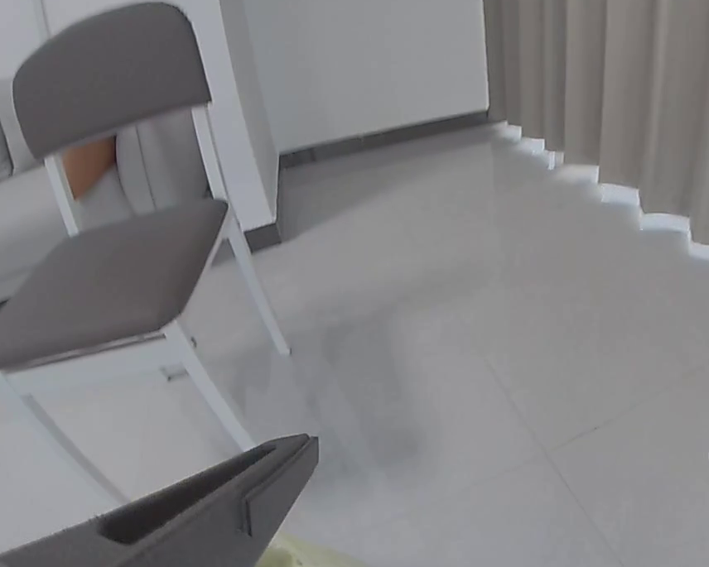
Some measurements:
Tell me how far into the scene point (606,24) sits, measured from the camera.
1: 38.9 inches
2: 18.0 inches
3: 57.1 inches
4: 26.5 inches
1
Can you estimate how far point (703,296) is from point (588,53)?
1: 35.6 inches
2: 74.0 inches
1
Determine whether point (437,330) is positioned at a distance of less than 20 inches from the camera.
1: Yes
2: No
2
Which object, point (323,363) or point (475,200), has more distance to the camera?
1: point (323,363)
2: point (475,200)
2
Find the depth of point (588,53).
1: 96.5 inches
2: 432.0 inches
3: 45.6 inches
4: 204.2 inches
3
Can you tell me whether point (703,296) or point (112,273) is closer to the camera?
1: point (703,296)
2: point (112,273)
2
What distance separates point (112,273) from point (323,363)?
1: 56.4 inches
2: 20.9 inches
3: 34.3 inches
2
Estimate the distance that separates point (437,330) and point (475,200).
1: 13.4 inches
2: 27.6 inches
2
